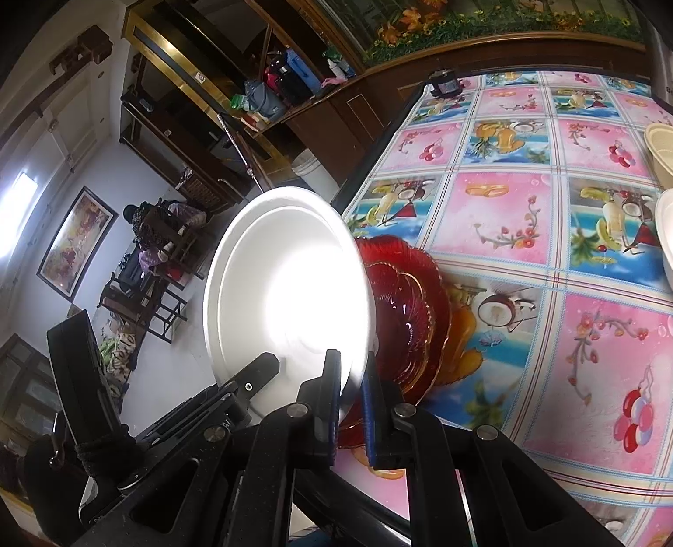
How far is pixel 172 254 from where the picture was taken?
258.0 centimetres

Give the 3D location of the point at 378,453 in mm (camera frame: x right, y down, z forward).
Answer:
(11, 50, 62)

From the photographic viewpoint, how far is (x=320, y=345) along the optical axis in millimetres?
188

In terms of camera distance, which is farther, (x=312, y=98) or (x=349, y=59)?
(x=312, y=98)

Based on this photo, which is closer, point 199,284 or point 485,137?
point 485,137

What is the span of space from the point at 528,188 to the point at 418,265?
6.74 inches

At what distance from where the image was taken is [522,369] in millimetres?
156

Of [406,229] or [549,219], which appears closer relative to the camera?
[549,219]

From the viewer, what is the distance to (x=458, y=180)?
0.303 metres

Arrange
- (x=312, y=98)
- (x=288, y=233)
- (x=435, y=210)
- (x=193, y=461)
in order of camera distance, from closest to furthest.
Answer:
(x=193, y=461) < (x=288, y=233) < (x=435, y=210) < (x=312, y=98)

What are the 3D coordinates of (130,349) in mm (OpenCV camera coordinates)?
(-3281, 1139, 3198)

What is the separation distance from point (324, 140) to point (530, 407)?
5.711 feet

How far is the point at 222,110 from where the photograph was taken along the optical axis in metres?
1.773

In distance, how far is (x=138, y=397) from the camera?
99.52 inches

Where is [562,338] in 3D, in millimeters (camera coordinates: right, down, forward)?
(172, 47, 147)

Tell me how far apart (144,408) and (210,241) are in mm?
2260

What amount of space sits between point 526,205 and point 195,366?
7.768 feet

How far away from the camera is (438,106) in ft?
1.476

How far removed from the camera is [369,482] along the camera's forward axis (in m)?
0.168

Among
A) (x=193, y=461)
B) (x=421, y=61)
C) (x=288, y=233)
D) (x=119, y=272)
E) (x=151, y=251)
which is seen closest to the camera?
(x=193, y=461)

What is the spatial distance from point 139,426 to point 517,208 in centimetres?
366.2

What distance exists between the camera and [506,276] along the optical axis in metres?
0.205

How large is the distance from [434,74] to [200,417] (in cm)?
66.4
